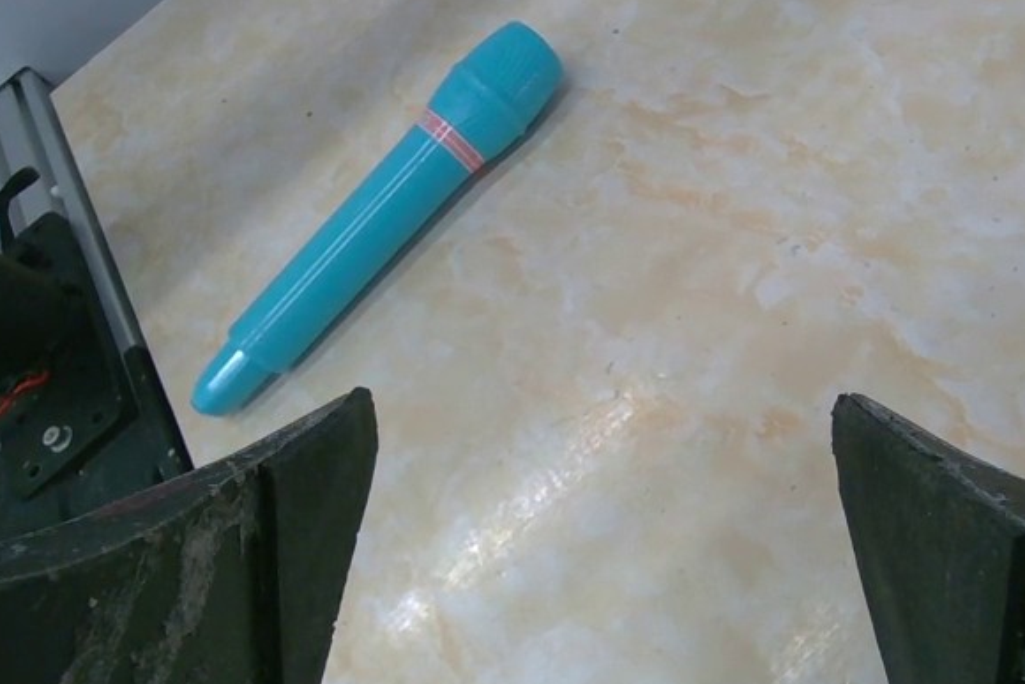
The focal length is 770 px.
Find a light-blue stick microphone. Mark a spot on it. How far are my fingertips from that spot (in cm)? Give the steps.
Where the fingertips would meet: at (603, 411), depth ≈ 14.9 cm
Light-blue stick microphone: at (495, 89), depth ≈ 35.4 cm
Ahead = object depth - fingertip depth = 35.4 - 14.9 = 20.5 cm
Right of the fingertips ≈ -5.6 cm
Down from the fingertips ≈ -12.1 cm
Total distance = √(ahead² + right² + down²) = √(20.5² + (-5.6)² + (-12.1)²) = 24.5 cm
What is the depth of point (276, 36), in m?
0.51
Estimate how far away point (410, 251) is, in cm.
37.5
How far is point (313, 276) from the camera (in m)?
0.35
